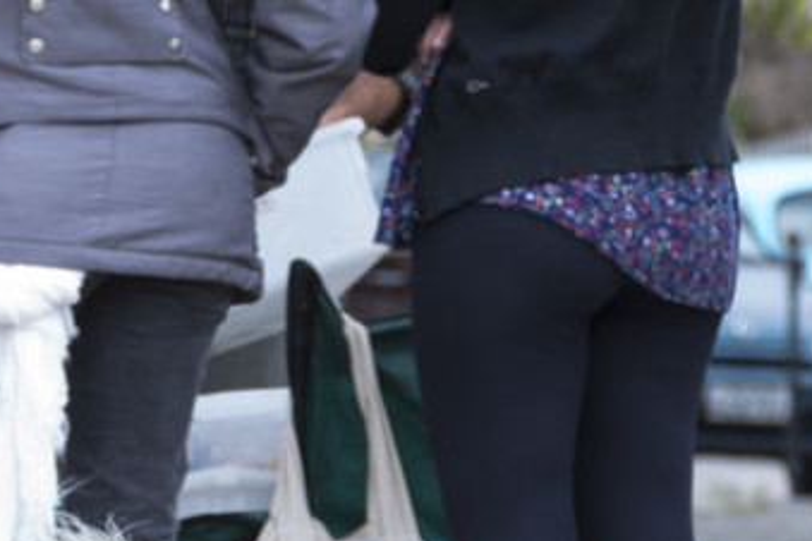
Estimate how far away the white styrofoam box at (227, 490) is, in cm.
1642.2
